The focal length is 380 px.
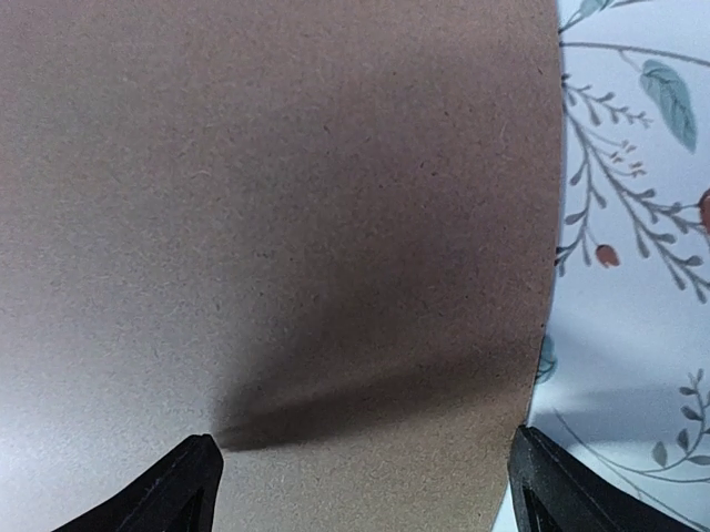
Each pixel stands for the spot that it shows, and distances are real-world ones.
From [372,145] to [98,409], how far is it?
0.370ft

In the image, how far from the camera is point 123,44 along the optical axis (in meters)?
0.083

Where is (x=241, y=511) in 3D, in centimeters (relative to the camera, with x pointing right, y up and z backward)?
(-3.7, -7.9, -9.9)

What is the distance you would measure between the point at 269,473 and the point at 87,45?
14.2 cm

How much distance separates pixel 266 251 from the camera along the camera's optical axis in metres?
0.089

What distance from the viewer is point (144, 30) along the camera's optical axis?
8.3 cm

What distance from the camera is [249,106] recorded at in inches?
3.36

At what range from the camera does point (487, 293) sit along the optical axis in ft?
0.295

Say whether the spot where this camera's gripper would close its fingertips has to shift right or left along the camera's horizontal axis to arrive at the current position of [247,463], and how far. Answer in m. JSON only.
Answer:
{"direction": "left", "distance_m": 0.033}

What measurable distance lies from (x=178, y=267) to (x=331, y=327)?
0.137 feet

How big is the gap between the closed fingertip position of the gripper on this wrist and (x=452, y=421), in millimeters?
26

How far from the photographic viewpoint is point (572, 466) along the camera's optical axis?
0.068 m

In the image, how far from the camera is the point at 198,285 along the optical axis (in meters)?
0.090

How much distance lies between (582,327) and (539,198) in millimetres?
34

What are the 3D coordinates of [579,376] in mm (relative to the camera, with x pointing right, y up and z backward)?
(57, -29, -82)

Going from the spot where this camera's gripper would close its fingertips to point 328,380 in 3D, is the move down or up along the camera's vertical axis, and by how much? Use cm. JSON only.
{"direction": "up", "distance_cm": 2.3}

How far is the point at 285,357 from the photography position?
3.63 inches

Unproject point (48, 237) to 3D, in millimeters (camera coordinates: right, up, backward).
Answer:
(-93, 8, -88)

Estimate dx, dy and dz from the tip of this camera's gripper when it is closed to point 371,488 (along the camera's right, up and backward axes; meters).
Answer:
(0.003, -0.014, -0.005)

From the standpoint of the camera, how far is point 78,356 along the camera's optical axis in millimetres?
91

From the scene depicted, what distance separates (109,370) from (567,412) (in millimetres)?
129

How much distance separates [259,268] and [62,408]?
0.291 feet
